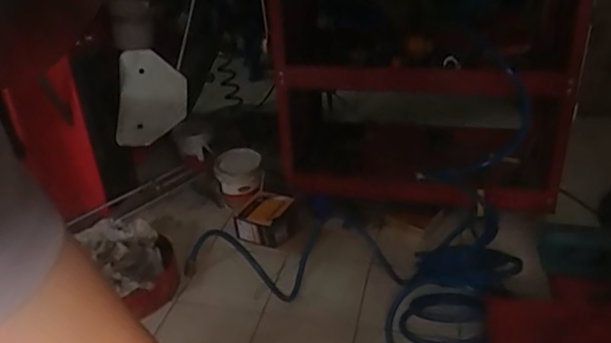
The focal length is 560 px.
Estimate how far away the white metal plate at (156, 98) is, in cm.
129.2
